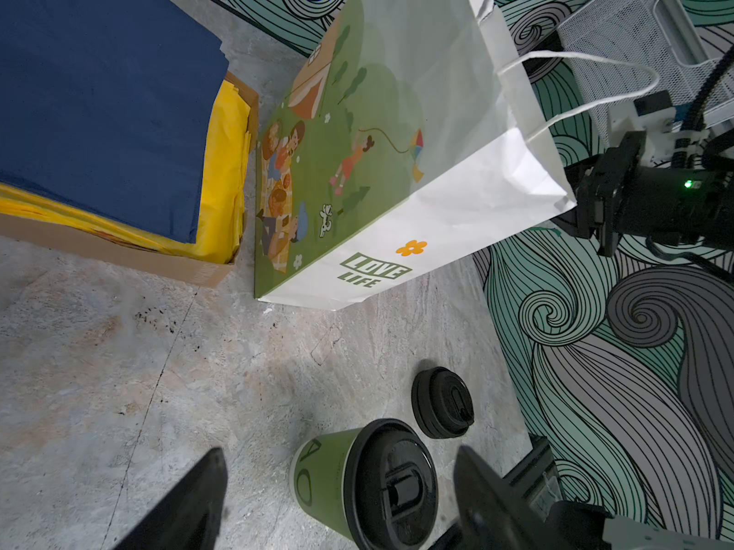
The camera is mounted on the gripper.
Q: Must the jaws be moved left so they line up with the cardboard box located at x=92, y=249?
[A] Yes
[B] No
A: [A] Yes
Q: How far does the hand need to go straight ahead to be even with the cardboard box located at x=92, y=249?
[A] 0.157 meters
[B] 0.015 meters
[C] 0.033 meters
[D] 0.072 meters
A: [A] 0.157 meters
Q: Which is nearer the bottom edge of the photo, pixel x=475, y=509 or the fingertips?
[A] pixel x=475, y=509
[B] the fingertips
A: [A] pixel x=475, y=509
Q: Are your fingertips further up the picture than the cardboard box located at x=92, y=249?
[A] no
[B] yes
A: [A] no
